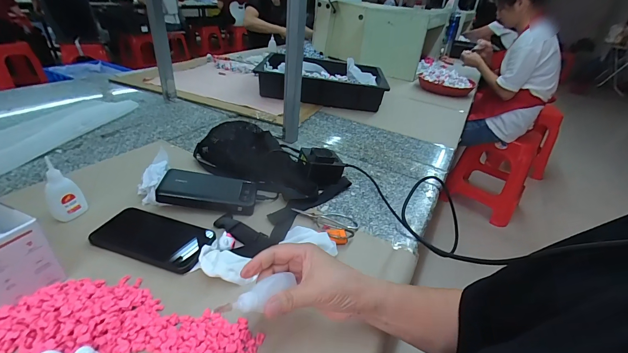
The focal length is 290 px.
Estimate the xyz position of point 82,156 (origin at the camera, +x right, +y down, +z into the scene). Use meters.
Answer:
(-0.488, -0.042, 0.615)

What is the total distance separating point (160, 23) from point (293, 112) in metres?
0.482

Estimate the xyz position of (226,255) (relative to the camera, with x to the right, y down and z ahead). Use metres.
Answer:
(-0.117, 0.106, 0.392)

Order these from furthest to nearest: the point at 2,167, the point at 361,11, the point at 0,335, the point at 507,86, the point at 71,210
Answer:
1. the point at 361,11
2. the point at 507,86
3. the point at 2,167
4. the point at 71,210
5. the point at 0,335

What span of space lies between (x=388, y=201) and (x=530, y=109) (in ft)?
4.678

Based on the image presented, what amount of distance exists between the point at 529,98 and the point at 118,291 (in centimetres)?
183.4

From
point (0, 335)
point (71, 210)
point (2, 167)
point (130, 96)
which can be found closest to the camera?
point (0, 335)

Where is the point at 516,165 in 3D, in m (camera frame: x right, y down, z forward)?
(1.158, -0.065, 1.669)

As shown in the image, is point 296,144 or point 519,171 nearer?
point 296,144

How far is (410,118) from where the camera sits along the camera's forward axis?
1224mm

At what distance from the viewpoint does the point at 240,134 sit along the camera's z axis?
64.5cm

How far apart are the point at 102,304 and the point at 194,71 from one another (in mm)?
1092

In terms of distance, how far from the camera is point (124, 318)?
32.4 cm

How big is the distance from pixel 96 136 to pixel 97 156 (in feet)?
0.359

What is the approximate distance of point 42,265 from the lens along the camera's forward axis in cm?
33.6

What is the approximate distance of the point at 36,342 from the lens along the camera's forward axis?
293 millimetres

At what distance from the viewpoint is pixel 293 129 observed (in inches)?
29.20

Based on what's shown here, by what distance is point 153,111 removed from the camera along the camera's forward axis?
847mm

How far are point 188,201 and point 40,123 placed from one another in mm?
549

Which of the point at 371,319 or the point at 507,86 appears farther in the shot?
the point at 507,86

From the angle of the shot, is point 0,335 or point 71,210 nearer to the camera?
point 0,335

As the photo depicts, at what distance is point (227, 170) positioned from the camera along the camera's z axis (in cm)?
59.1

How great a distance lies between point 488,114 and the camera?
1537 millimetres
